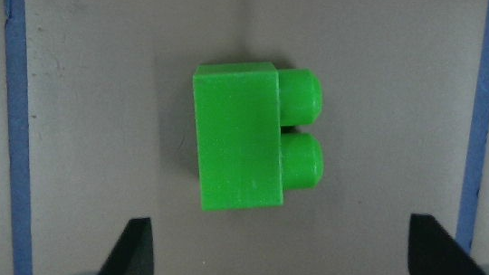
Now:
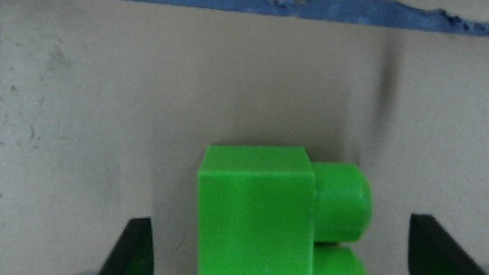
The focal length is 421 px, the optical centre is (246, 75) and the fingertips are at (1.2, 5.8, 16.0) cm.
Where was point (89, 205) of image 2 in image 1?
[107, 119]
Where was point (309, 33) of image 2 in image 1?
out of view
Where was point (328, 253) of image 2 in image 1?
[291, 136]
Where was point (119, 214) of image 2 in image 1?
[131, 123]
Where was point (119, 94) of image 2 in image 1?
[125, 29]
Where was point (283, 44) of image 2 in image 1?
out of view
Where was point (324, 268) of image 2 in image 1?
[289, 145]
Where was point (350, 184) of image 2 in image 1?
[306, 82]
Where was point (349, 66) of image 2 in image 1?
out of view
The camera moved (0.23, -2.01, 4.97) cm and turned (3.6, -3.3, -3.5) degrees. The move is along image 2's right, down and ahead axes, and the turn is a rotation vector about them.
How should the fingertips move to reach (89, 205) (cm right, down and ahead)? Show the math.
Match in image 1: (107, 119)
Lens distortion: small
With the camera's turn undone = (107, 119) rotated by (-3.6, 3.3, 3.5) degrees = (129, 137)
Disparity in y = 137 − 205 = -68 px
Pixels from centre = 137 − 75 = 62 px
Depth = (focal length × move down − pixels from centre × move ahead) / disparity = (421 × (-2.01) − 62 × 4.97) / (-68) = (-846.21 − 308.14) / (-68) = -1154.35 / (-68) = 17.0 cm
Right of the camera = (x − centre x) × depth / focal length = (89 − 246) × 17.0 / 421 = -6.3 cm
Down from the camera = (y − centre y) × depth / focal length = (205 − 75) × 17.0 / 421 = 5.2 cm
Offset = (right, down, depth) − fingertips = (-6.3, 5.2, 17.0) − (1.2, 5.8, 16.0) = (-7.5, -0.6, 1.0) cm
Between the fingers? no
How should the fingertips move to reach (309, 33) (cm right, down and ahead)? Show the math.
Match in image 1: out of view, so can't triangulate
Depth ≈ 16.0 cm
Right of the camera = (x − centre x) × depth / focal length = (309 − 246) × 16.0 / 421 = 2.4 cm
Down from the camera = (y − centre y) × depth / focal length = (33 − 75) × 16.0 / 421 = -1.6 cm
Offset = (right, down, depth) − fingertips = (2.4, -1.6, 16.0) − (1.2, 5.8, 16.0) = (1.2, -7.4, 0.0) cm
Between the fingers? no
